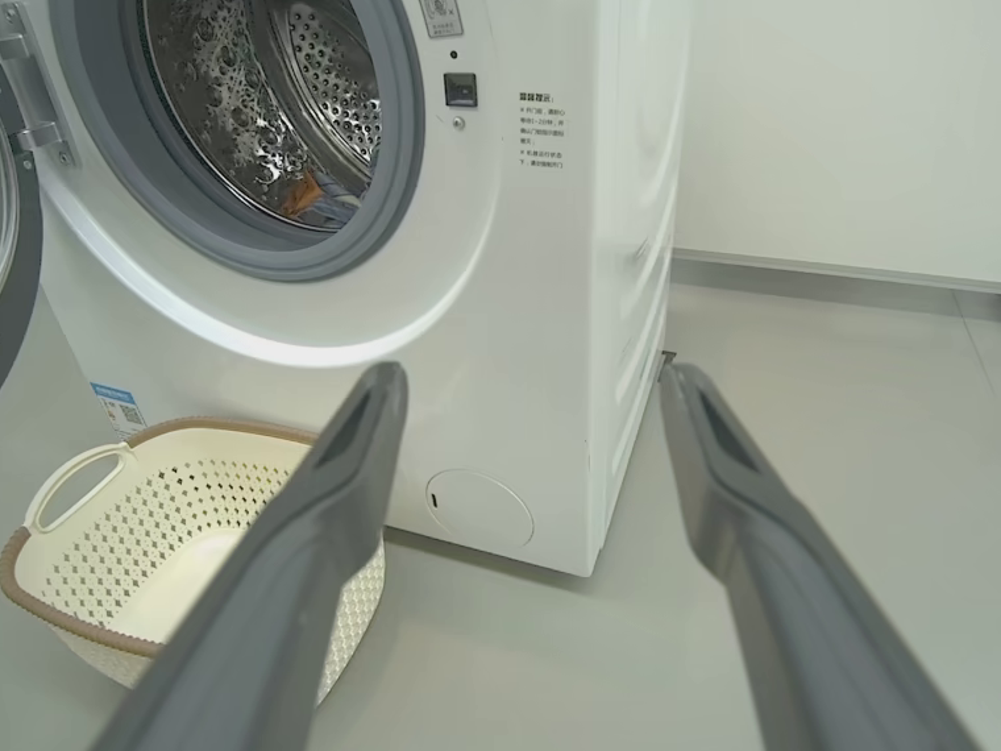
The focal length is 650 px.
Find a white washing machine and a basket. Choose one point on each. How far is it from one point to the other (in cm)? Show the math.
White washing machine: at (335, 49), depth ≈ 70.1 cm
Basket: at (107, 569), depth ≈ 56.8 cm
Difference across the image ≈ 53.8 cm
Depth difference = 70.1 − 56.8 = 13.3 cm
Distance = √(difference across the image² + depth difference²) = √(53.8² + 13.3²) = 55.4 cm
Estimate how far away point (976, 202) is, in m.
0.863
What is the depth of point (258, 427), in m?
0.601
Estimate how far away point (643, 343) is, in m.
0.681
